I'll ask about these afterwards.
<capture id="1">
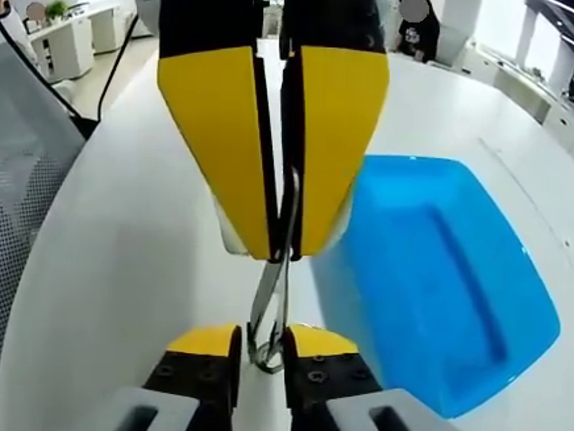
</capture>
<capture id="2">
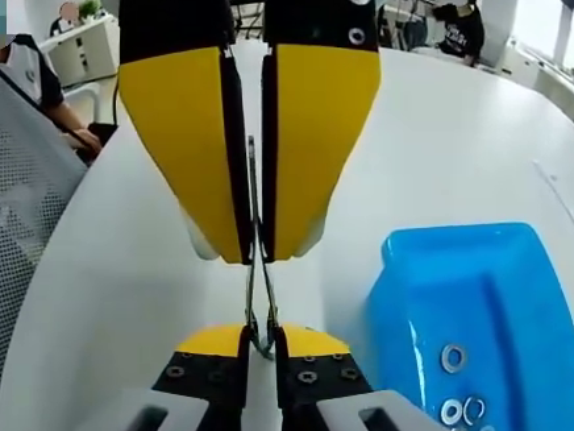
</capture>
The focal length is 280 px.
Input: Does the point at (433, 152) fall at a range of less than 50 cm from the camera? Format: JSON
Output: {"result": true}
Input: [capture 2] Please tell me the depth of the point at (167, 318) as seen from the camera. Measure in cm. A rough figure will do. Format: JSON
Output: {"result_cm": 14}
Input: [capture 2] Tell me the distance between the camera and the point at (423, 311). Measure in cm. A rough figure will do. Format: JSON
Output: {"result_cm": 15}
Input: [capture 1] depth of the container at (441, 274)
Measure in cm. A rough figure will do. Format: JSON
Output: {"result_cm": 19}
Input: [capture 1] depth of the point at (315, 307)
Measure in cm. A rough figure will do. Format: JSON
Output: {"result_cm": 16}
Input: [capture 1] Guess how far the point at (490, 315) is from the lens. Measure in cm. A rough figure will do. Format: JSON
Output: {"result_cm": 16}
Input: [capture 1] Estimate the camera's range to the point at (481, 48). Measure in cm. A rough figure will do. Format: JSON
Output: {"result_cm": 237}
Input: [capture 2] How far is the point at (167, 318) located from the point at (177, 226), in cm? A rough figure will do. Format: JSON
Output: {"result_cm": 7}
